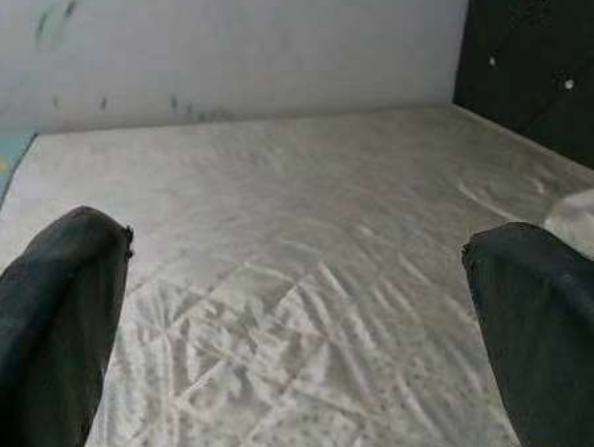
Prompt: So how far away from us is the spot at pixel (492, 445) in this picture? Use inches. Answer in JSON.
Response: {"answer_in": 23.1}

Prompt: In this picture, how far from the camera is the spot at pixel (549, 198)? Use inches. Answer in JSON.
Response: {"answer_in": 44.6}

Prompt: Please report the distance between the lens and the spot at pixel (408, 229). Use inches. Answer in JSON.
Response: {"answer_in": 39.0}

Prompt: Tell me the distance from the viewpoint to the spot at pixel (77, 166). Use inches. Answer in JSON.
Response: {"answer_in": 46.6}

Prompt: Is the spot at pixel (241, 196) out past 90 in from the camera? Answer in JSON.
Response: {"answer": false}

